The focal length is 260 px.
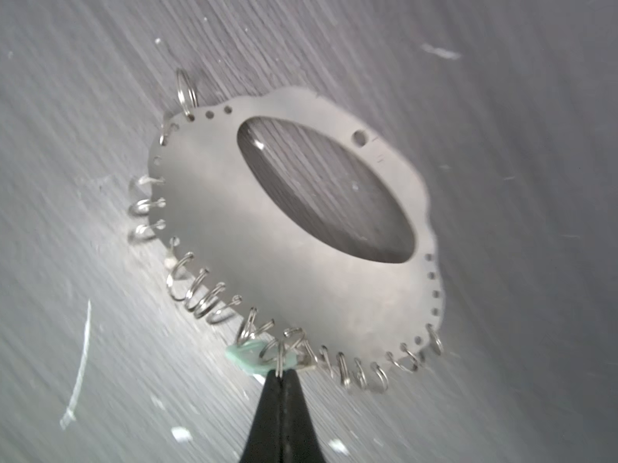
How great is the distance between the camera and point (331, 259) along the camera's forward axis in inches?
5.80

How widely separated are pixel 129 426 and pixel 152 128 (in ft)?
0.558

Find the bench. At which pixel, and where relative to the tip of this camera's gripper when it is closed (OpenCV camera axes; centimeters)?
(48, 120), offset (-12.8, -10.7, 3.1)

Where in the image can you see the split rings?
[204,300]

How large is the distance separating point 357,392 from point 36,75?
25.2 centimetres

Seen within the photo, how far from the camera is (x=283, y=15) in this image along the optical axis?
0.141 meters

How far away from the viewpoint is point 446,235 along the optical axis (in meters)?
0.172

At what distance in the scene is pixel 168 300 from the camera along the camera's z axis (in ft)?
0.479

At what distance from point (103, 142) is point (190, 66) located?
61 millimetres

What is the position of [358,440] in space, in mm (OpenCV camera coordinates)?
(32, 132, 178)

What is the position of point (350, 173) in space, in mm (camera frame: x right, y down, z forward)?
(23, -32, 157)

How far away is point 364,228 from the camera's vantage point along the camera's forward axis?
0.532ft

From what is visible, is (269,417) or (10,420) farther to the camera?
(10,420)

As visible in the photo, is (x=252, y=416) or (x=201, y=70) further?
(x=252, y=416)

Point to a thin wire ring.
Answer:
[280,363]

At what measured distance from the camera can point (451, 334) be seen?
181mm

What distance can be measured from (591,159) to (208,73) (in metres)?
0.238

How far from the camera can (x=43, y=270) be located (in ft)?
0.433

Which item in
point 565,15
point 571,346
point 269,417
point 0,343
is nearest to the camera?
point 269,417

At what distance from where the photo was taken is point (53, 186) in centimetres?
12.8
